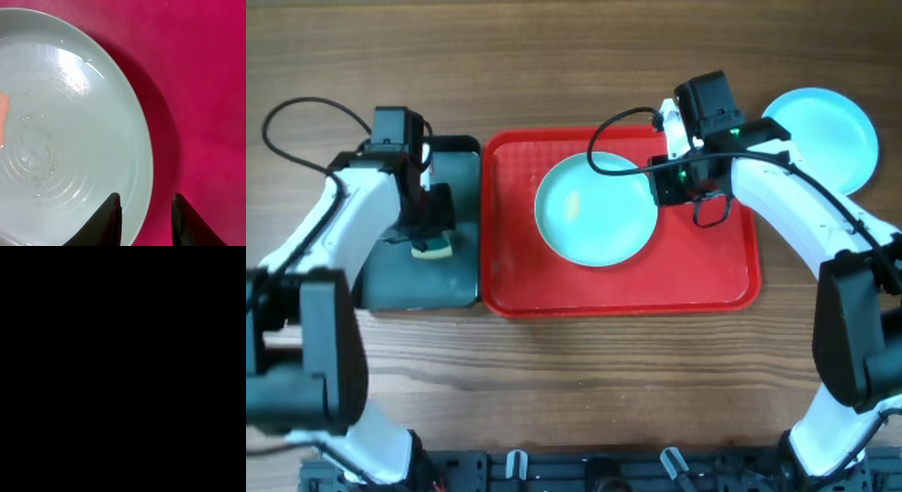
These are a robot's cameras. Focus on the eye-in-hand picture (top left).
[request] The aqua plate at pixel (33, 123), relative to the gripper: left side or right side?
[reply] left
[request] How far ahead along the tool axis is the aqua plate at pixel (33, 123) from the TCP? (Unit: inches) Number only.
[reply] 2.7
